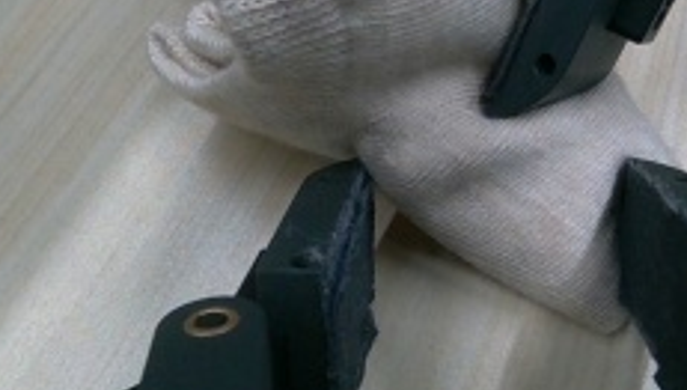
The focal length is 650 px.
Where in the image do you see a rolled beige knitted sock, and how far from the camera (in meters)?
(405, 7), 0.087 meters

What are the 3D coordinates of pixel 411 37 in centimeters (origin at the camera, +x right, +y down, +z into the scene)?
(1.0, -2.2, 9.0)

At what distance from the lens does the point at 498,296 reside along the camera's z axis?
0.355ft

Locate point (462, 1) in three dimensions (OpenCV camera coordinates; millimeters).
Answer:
(17, -27, 89)

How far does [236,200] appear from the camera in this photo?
0.402 feet

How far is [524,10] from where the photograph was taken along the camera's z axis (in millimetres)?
94

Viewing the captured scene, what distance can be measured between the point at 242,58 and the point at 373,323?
4.6cm

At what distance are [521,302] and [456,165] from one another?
2.8 centimetres

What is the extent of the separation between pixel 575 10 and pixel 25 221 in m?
0.102

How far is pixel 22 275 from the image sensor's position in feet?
0.399

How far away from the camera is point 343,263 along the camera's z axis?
78 millimetres

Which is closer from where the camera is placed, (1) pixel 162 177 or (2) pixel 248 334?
(2) pixel 248 334

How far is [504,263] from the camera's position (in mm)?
104

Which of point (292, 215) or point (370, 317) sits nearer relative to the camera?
point (292, 215)

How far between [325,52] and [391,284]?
43mm

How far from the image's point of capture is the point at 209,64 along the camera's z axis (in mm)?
103

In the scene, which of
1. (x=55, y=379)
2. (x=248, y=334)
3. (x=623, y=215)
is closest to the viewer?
(x=248, y=334)

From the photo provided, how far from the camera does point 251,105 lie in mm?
102
